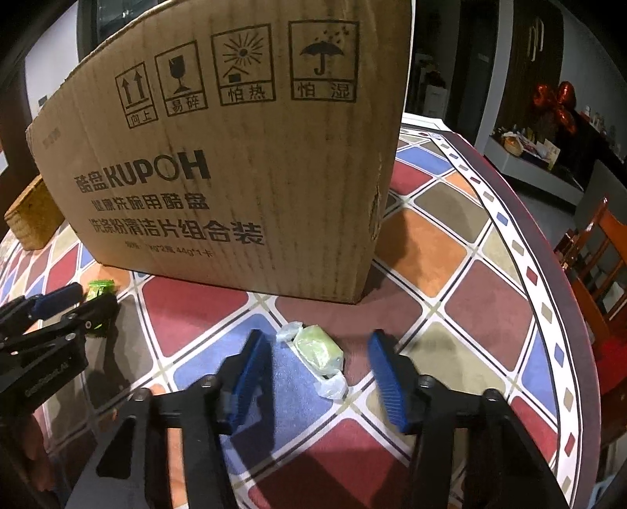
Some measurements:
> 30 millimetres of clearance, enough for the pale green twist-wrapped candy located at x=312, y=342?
Yep
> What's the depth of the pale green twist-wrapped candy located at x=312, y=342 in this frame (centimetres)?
11.5 centimetres
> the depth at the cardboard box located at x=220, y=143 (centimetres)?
6.5 centimetres
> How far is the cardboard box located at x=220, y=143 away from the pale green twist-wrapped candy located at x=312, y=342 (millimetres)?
95 millimetres
